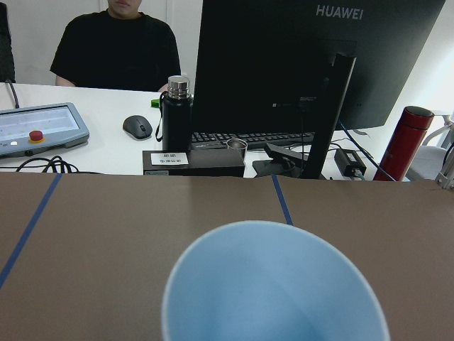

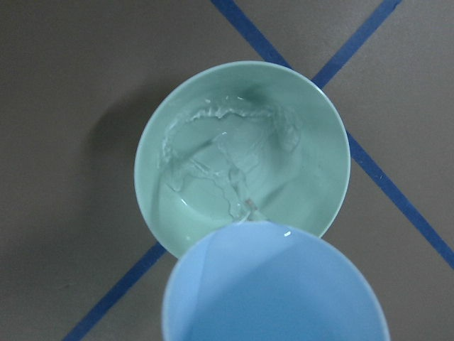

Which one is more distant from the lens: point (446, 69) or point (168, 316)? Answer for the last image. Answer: Point (446, 69).
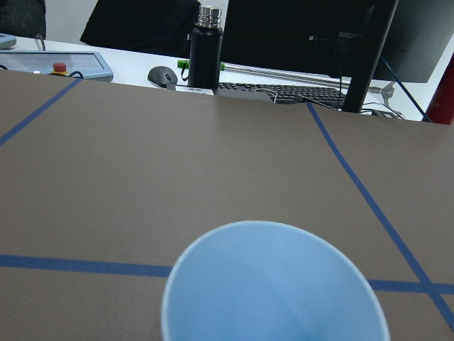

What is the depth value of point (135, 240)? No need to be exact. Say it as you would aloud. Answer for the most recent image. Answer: Twenty-six centimetres.
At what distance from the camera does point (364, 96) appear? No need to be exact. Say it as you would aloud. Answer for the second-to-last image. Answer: Twenty-three centimetres.
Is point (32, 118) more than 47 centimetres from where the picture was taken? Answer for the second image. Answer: Nope.
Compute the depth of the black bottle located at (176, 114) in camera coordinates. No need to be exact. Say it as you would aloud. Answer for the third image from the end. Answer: Seventy-one centimetres.
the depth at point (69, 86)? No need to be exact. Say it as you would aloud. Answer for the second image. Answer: Nineteen centimetres.
